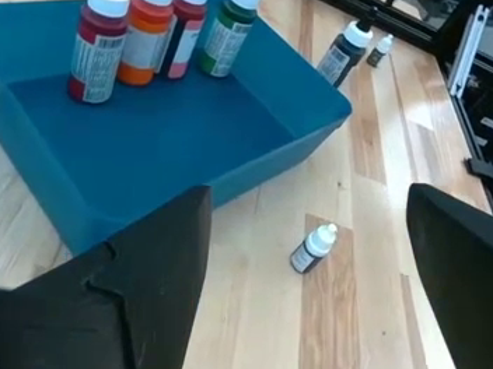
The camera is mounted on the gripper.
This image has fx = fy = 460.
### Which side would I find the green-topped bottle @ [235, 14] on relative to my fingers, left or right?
Pretty sure it's left.

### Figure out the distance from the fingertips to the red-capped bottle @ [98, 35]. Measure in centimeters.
About 26.4 centimeters straight-line.

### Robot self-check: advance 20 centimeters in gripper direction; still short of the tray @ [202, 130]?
yes

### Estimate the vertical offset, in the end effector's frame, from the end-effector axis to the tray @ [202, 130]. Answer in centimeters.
The gripper should go 8.4 centimeters down.

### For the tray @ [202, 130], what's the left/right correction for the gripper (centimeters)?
Best guess: 7.3 centimeters left.

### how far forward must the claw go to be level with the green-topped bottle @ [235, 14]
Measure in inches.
Estimated 13.0 inches.

